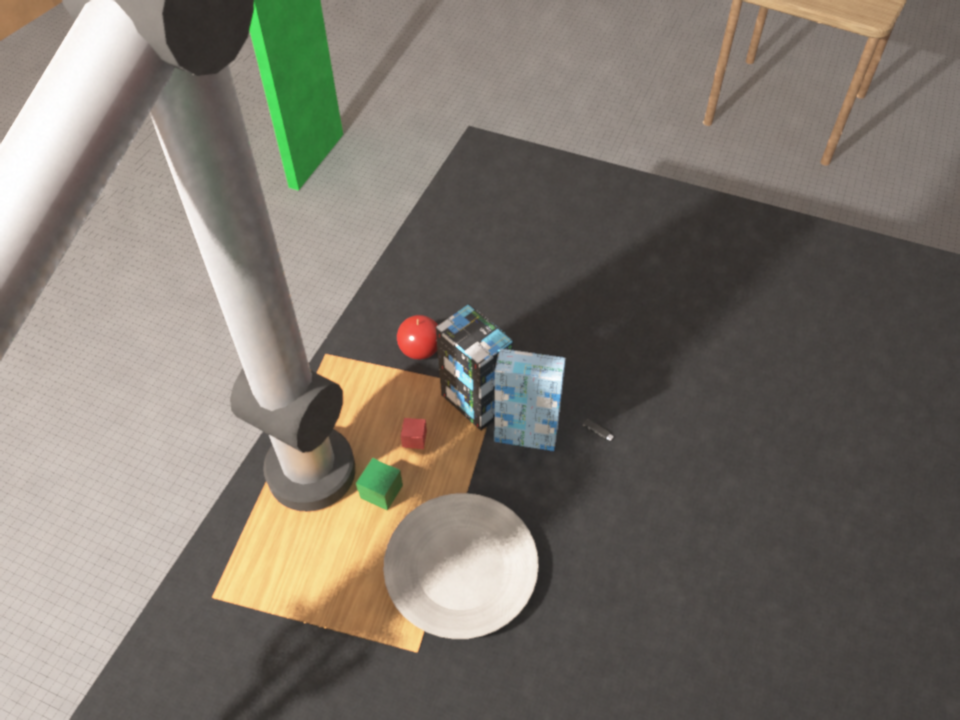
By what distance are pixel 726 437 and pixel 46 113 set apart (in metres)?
0.978

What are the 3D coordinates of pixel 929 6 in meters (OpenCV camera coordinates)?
(1.634, -1.285, 3.145)

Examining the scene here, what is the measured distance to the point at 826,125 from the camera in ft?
9.013

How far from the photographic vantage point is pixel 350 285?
2.362m

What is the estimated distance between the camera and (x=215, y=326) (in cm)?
228.0

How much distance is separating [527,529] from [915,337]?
0.715 m

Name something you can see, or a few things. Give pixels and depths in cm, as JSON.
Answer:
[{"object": "box", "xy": [470, 363], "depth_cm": 116.4}]

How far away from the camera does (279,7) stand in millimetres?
2205

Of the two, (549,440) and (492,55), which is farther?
(492,55)

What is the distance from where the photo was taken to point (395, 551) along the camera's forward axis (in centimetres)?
114.5

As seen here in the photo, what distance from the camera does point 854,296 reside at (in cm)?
142.8

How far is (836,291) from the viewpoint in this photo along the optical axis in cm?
143.5

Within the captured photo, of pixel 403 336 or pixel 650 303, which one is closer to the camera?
pixel 403 336

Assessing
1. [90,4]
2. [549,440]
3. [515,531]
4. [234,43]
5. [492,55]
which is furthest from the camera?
[492,55]

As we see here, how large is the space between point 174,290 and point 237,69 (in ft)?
3.299

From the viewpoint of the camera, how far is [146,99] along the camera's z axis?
65.0 centimetres

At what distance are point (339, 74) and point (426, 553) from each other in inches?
86.62

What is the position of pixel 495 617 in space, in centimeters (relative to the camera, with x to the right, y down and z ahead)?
(2.0, 32.5, 109.2)
